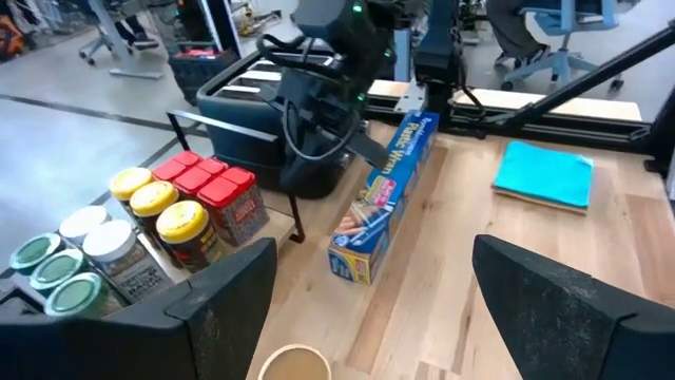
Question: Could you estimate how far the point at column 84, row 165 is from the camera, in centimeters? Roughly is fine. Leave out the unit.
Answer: 233

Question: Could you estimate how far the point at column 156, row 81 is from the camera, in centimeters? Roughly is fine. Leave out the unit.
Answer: 331

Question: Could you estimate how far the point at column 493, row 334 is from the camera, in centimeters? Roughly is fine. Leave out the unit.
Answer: 38

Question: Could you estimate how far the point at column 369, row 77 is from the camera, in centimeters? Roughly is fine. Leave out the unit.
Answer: 39

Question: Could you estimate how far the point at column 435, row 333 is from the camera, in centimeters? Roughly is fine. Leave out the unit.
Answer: 39

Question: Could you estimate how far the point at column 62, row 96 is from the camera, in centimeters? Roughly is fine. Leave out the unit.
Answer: 328

